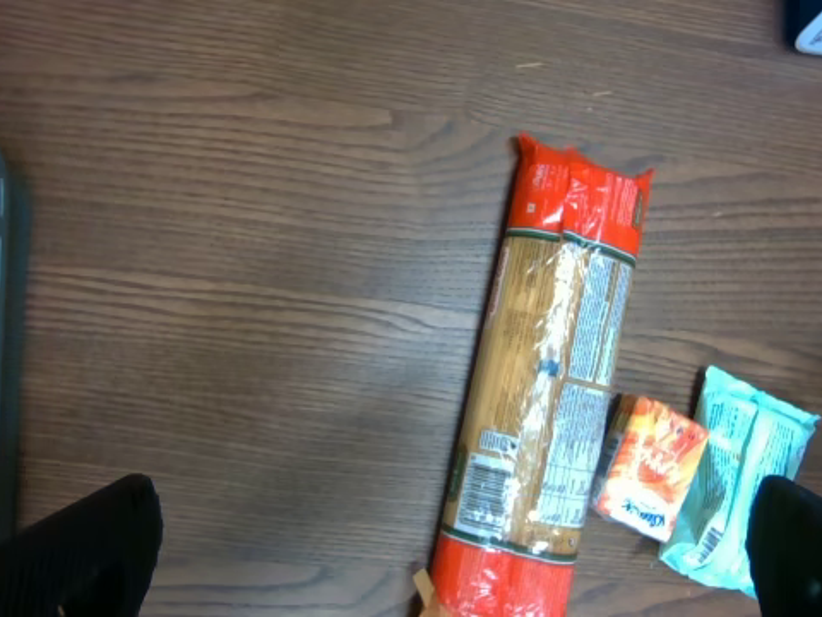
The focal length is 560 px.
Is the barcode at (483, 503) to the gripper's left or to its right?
right
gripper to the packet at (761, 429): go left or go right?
right
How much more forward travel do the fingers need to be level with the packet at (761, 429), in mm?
roughly 210mm
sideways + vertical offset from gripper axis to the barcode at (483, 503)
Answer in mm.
right 21mm, down 165mm
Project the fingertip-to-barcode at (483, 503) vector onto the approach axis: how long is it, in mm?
roughly 165mm
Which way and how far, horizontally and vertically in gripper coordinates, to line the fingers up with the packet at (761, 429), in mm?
right 198mm, down 148mm
